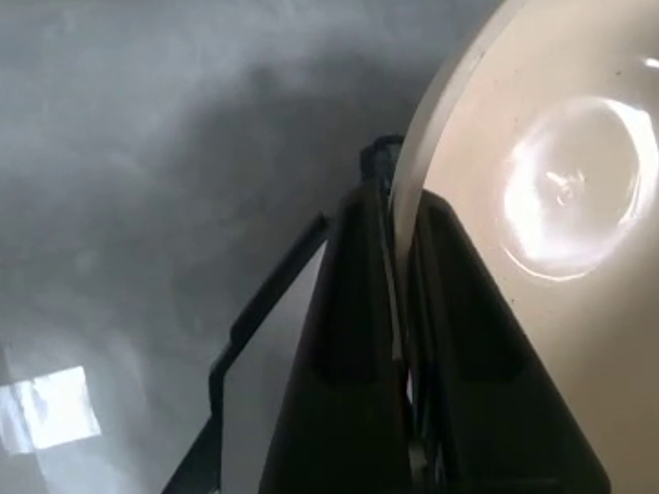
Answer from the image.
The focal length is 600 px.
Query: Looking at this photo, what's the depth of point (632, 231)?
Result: 15.7 centimeters
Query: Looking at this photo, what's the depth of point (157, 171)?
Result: 63.2 centimeters
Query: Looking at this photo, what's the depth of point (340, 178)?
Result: 65.3 centimeters
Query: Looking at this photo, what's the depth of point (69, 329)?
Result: 66.7 centimeters
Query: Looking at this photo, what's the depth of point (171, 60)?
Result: 60.8 centimeters
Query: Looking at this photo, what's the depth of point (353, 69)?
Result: 62.7 centimeters
